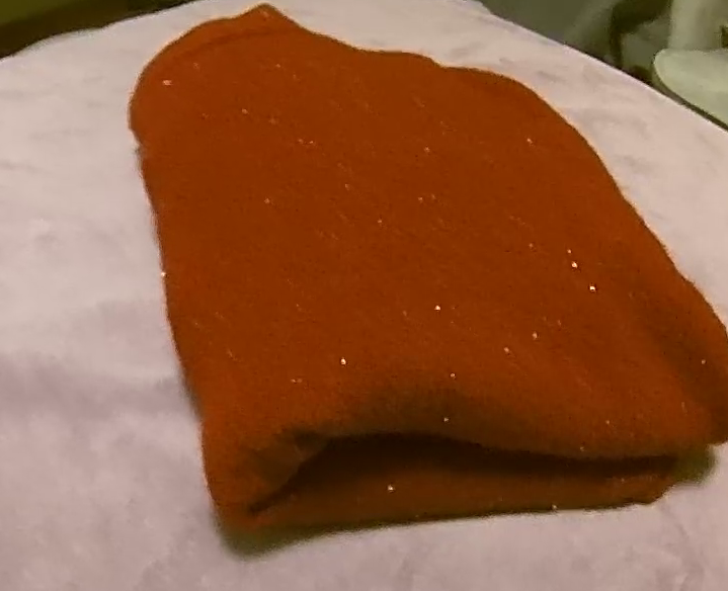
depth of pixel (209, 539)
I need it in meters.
0.246 m.
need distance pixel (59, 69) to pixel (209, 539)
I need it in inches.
16.0 in.
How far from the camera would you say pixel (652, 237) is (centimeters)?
30.5 cm.
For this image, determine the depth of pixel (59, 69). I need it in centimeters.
51.6 cm.
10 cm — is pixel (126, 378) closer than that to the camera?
No.
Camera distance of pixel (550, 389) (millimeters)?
246 mm.
